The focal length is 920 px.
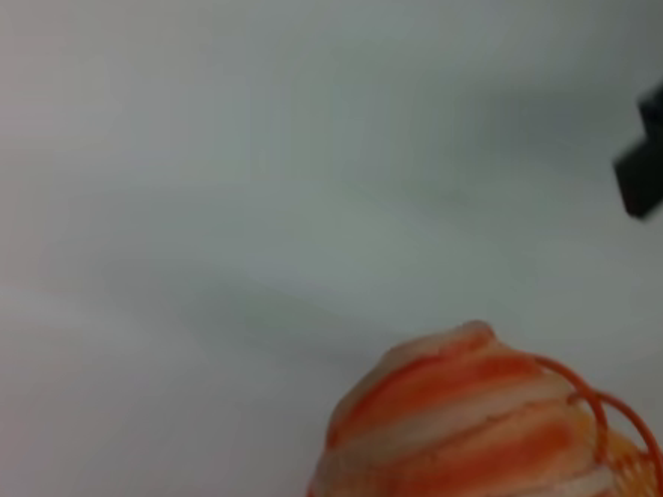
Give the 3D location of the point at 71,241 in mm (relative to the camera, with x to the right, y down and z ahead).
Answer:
(-111, -3, 393)

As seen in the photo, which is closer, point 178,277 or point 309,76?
point 178,277

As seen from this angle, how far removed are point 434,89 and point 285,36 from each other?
0.272ft

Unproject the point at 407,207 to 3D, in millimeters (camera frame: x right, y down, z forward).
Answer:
(34, -19, 410)

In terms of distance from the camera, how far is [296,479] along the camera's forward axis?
333 mm

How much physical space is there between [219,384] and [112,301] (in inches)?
2.34

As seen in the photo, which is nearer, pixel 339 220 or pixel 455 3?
pixel 339 220

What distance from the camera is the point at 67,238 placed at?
39.4cm

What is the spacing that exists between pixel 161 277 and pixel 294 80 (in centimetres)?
13.1

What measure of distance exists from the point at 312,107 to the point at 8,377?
188mm

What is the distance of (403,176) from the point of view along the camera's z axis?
42.1 centimetres

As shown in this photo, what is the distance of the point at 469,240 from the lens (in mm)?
401

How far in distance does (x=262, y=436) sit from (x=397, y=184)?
13.7 cm

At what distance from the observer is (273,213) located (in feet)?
1.332

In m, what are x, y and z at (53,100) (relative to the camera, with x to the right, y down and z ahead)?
(-0.133, -0.071, 0.442)

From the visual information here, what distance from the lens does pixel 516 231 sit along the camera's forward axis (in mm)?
404

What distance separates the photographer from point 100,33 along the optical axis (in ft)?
1.545

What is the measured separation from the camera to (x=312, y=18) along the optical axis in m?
0.484

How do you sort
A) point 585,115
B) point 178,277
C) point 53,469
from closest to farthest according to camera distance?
point 53,469
point 178,277
point 585,115

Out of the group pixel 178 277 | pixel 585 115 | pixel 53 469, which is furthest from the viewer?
pixel 585 115

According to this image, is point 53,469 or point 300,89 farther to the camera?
point 300,89

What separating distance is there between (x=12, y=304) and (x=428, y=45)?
0.793 ft

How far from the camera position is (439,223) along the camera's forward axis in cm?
40.6
